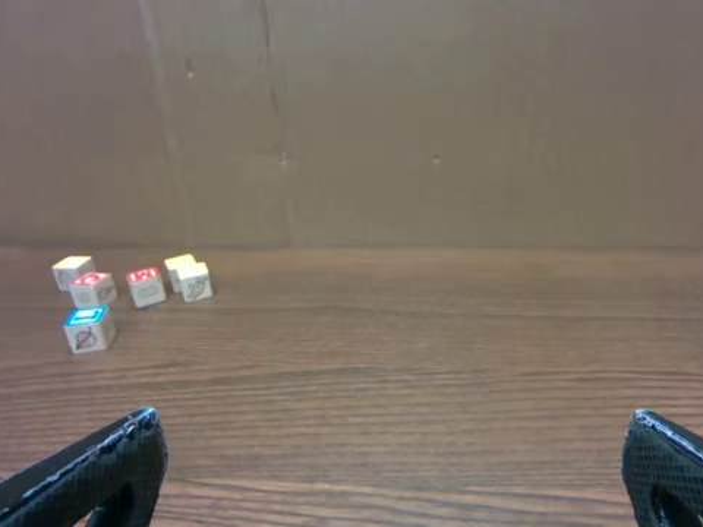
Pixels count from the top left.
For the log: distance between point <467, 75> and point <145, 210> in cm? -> 45.8 cm
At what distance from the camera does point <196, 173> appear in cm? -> 63.7 cm
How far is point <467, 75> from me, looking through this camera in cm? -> 53.7 cm
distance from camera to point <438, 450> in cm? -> 32.4 cm
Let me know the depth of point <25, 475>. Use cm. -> 7.0 cm
